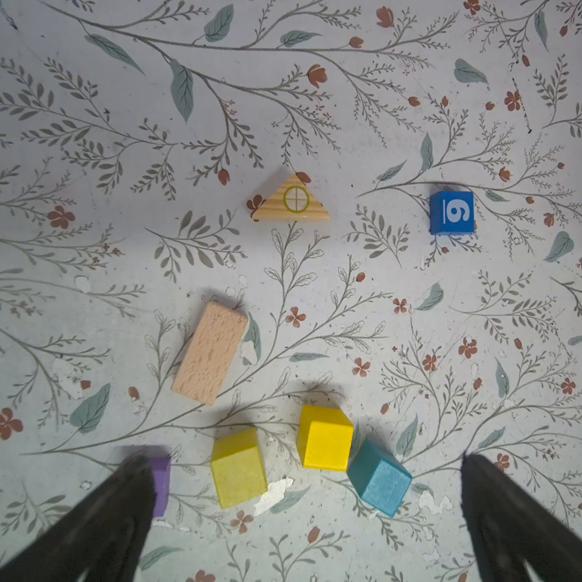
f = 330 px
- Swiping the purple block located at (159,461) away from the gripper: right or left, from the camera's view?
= left
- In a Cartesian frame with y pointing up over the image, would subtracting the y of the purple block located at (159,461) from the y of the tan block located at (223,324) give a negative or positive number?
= positive
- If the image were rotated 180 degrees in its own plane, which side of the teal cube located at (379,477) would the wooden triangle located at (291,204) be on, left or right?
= right
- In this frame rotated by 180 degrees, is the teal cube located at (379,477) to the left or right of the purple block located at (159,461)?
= left
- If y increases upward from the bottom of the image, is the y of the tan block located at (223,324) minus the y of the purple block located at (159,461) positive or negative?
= positive
